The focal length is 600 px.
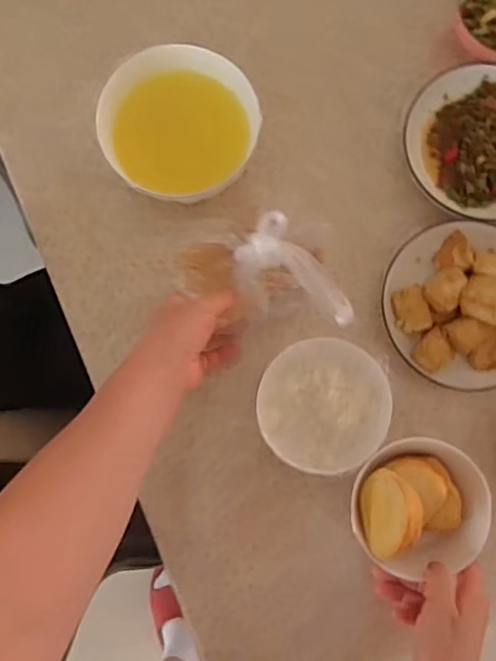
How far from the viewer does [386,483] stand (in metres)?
0.526

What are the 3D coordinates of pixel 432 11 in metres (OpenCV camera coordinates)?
(0.216, -0.371, 0.707)

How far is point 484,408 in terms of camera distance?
2.048 feet

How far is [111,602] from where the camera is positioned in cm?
148.1

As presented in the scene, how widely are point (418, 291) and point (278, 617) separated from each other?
358mm

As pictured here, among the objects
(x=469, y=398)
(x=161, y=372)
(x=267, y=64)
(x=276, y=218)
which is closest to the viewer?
(x=161, y=372)

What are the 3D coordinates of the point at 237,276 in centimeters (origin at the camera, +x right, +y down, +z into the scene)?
(-0.9, -5.0, 56.6)

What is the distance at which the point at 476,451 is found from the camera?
0.628 m

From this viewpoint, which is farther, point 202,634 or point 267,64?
point 267,64

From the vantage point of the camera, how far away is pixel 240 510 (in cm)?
60.8

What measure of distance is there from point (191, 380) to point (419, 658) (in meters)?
0.291

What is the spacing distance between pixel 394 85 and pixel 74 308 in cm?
43.1

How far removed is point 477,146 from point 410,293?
17.8 cm

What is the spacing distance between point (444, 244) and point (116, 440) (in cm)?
40.6

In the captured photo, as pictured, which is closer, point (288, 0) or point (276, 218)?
point (276, 218)

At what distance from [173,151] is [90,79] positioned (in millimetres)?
160

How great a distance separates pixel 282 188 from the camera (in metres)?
0.664

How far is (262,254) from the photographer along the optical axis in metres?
0.562

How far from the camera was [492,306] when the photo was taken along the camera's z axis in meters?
0.571

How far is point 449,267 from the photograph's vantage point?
612 mm

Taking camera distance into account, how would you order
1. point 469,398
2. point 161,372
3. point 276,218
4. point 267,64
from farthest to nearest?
point 267,64 → point 469,398 → point 276,218 → point 161,372

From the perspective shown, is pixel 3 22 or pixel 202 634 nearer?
pixel 202 634

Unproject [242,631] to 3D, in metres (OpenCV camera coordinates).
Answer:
(-0.005, 0.299, 0.582)
